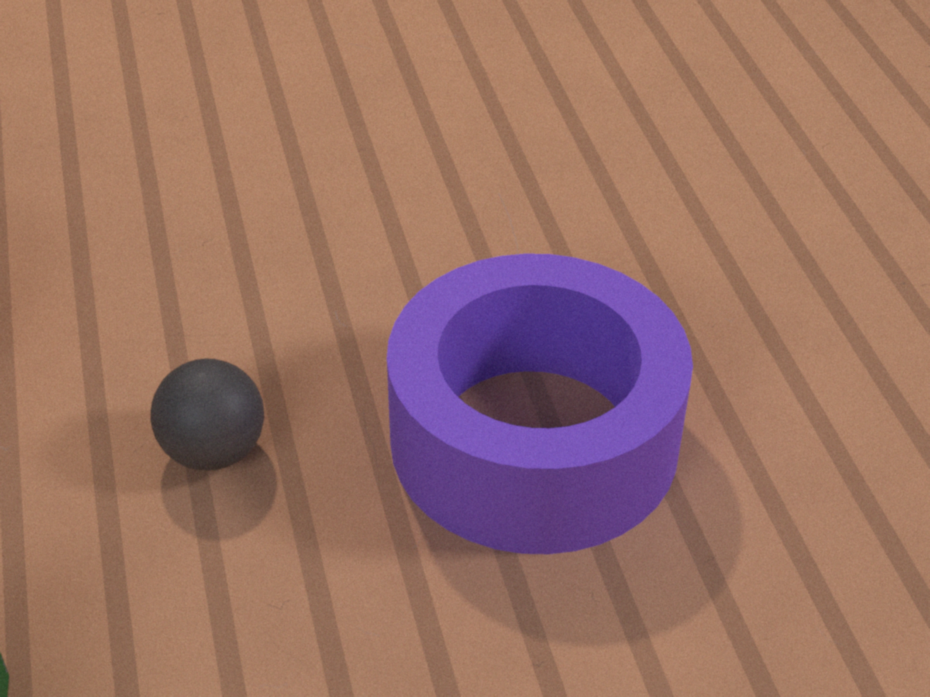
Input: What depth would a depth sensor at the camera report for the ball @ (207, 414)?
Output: Looks like 536 mm.
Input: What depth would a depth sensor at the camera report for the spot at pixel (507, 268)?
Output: Looks like 579 mm.
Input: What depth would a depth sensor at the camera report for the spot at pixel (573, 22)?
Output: Looks like 797 mm.
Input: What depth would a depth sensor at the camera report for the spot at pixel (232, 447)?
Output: Looks like 544 mm.
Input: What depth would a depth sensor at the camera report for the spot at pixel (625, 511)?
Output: Looks like 535 mm.
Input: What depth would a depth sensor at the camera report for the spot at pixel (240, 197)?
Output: Looks like 686 mm.
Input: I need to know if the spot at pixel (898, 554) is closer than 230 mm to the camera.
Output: nope
